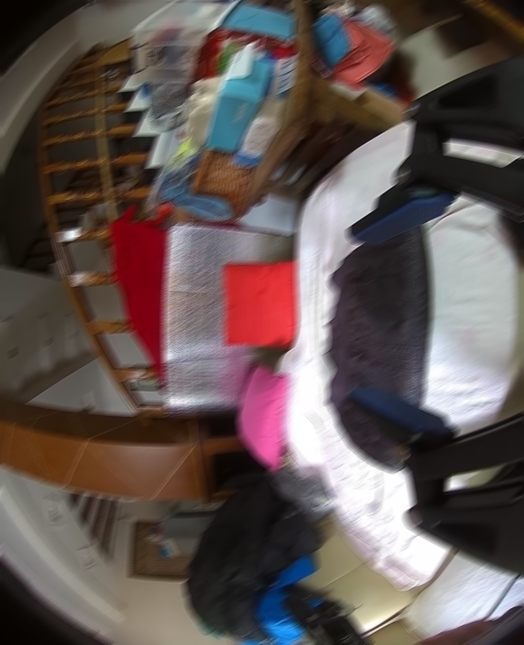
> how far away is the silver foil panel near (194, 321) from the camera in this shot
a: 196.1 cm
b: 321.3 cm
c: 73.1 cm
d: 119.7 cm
d: 119.7 cm
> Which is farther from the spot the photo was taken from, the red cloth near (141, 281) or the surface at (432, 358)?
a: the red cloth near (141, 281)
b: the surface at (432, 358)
a: the red cloth near (141, 281)
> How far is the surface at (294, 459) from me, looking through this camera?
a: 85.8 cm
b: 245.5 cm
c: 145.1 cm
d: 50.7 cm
a: 85.8 cm
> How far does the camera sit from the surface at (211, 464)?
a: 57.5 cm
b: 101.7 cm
b: 101.7 cm
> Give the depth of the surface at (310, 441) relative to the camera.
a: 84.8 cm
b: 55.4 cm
a: 84.8 cm
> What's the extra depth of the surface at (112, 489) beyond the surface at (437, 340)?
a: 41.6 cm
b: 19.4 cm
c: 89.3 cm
a: 41.6 cm
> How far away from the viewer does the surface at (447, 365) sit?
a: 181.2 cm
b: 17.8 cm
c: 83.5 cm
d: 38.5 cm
d: 38.5 cm
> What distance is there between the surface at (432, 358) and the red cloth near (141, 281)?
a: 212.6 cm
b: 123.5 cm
b: 123.5 cm
